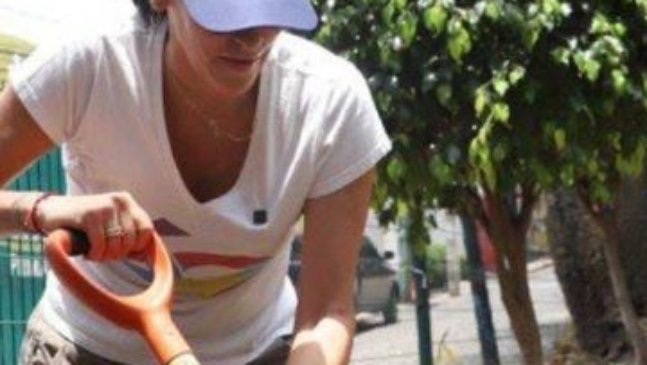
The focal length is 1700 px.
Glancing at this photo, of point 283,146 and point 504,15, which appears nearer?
point 283,146

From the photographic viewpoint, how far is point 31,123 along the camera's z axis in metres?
3.04

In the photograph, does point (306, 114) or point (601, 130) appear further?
point (601, 130)

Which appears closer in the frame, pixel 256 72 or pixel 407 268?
pixel 256 72

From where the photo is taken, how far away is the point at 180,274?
10.2ft

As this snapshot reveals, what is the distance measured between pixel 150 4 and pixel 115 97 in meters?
0.23

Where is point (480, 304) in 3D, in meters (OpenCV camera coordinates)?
(0.89, 0.69, 9.62)

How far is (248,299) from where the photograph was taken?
321 centimetres

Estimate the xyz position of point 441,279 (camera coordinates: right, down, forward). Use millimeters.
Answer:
(821, 676, 11840)

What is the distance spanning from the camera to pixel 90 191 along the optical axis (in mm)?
3172

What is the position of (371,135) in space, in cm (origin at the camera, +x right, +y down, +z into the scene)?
(9, -9, 314)

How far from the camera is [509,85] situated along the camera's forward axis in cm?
550

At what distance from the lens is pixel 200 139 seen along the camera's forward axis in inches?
123

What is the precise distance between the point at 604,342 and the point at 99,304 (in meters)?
9.35

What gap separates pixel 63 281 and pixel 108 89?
401 millimetres

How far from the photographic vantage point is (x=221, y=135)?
3.11m

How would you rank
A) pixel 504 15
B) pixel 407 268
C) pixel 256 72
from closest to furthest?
pixel 256 72 → pixel 504 15 → pixel 407 268

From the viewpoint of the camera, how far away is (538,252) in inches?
1224

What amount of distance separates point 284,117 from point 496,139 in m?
2.48

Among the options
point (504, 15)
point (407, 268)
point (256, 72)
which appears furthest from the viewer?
point (407, 268)

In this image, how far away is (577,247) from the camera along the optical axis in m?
11.8

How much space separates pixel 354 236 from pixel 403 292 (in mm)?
8430

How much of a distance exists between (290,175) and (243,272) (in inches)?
9.1
